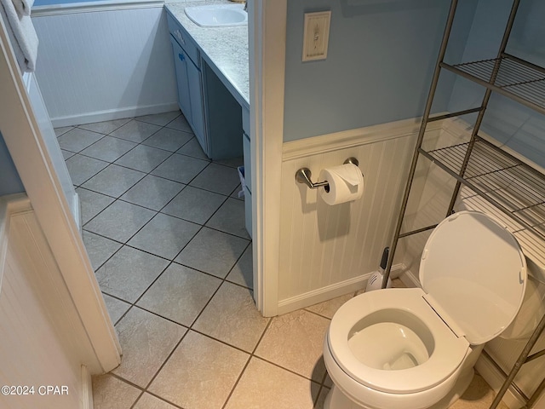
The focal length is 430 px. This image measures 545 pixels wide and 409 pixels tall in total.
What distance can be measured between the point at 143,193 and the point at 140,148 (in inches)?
22.0

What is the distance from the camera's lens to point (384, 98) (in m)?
1.49

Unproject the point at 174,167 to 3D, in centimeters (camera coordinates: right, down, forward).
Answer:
(-65, -25, 288)

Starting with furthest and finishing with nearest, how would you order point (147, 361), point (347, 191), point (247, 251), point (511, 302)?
point (247, 251) > point (147, 361) > point (347, 191) > point (511, 302)

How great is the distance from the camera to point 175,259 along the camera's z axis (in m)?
2.22

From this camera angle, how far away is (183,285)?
2094mm

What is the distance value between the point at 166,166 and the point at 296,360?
64.4 inches

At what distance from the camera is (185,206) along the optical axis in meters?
2.56

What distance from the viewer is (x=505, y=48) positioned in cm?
132

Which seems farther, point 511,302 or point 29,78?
point 29,78

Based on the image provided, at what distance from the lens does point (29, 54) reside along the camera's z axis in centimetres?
151

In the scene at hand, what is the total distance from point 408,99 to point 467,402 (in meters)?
1.16

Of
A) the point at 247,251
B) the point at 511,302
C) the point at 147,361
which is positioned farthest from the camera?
the point at 247,251

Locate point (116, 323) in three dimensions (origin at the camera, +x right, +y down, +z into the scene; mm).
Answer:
(-693, 527, 1914)

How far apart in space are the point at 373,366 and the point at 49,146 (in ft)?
5.38

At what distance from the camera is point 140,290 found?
2064mm

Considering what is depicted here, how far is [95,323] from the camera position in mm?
1570

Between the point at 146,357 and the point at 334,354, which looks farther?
the point at 146,357

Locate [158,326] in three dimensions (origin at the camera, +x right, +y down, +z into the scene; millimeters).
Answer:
(-502, 539, 1903)

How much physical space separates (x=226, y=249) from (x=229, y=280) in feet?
0.73

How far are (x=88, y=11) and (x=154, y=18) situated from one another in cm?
43

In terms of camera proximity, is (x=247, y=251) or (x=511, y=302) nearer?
(x=511, y=302)

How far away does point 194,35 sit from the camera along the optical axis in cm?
246
